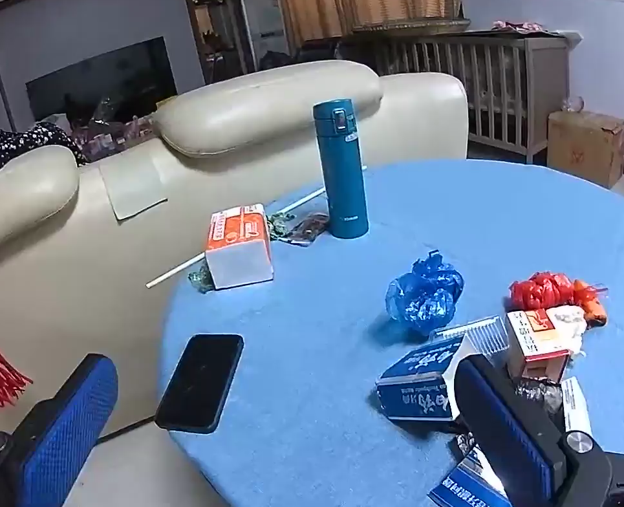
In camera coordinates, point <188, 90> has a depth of 4.21 m.
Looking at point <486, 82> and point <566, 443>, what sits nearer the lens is point <566, 443>.
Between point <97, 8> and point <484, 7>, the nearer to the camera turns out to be point <484, 7>.
